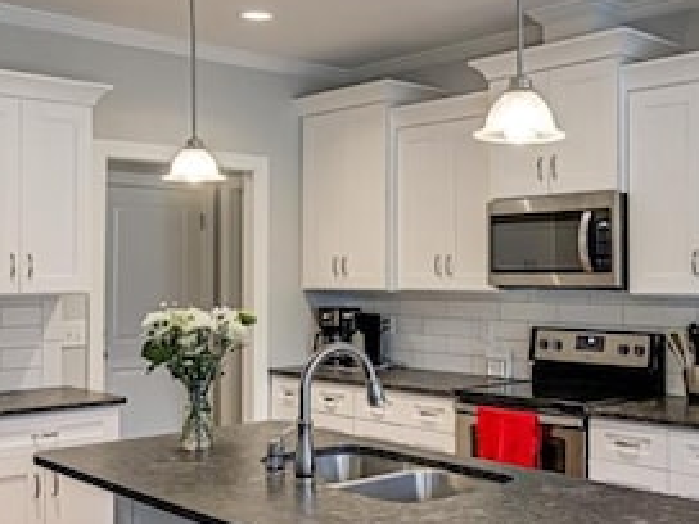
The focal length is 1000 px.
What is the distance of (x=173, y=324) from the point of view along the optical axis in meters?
2.96

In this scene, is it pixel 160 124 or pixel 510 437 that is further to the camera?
pixel 160 124

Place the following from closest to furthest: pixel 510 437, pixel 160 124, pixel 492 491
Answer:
pixel 492 491 < pixel 510 437 < pixel 160 124

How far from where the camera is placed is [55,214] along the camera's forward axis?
15.0 ft

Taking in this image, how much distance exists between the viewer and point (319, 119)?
5705 millimetres

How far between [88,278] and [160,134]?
0.91 m

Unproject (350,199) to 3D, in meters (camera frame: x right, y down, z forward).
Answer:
(0.01, -0.34, 5.50)

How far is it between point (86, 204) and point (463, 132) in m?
1.86

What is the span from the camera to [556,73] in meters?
4.45

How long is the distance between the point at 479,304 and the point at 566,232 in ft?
3.29

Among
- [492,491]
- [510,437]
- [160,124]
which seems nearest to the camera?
[492,491]

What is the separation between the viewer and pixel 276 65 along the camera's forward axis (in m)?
5.70

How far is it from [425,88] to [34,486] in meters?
2.81

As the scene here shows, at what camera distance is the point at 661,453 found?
3.69 meters

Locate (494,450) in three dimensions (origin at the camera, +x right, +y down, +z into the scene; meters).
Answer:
(0.62, 0.81, 4.20)

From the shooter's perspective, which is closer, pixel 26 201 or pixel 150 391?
pixel 26 201

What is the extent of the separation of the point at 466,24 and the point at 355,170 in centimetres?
102

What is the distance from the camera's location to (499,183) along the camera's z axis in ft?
15.4

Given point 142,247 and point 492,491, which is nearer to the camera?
point 492,491

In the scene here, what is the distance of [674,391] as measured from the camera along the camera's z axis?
4344 mm

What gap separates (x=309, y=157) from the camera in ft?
18.9

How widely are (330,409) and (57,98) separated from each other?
205 centimetres

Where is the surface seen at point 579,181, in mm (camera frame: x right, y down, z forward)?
(1014, -354, 4381)
